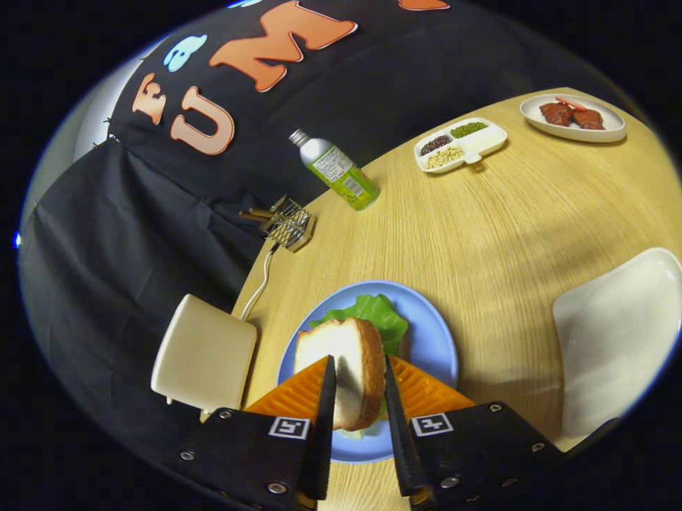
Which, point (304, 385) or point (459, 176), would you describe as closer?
point (304, 385)

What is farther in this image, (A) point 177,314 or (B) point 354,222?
(B) point 354,222

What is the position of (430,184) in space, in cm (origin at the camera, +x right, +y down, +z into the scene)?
(13.0, -12.2, 31.4)

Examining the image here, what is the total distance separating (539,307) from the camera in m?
0.117

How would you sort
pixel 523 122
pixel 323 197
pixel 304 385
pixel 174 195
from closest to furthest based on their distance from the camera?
pixel 304 385 → pixel 523 122 → pixel 323 197 → pixel 174 195

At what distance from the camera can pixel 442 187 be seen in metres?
0.289

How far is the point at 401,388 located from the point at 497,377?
8.0 cm

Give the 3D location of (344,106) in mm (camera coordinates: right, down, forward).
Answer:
(0, -458, 500)

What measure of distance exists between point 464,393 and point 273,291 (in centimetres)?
42.6

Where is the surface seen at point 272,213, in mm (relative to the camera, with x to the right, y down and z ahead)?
(-138, -96, 449)

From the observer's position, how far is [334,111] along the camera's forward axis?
520mm

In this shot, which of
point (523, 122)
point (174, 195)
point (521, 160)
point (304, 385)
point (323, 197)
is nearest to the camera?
point (304, 385)

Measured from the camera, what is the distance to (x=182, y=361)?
10.04 inches

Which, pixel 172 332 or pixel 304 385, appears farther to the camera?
pixel 172 332

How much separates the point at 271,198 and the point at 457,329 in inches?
38.39

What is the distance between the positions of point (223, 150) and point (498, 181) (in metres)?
0.897

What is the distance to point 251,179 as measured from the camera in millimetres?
872

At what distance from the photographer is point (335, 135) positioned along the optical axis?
0.596 metres

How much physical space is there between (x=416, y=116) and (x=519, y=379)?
63.5 cm

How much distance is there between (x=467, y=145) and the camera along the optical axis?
27.4 centimetres

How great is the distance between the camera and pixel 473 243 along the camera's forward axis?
200 millimetres

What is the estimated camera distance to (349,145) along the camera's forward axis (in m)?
0.617

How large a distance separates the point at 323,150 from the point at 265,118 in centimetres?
43.5
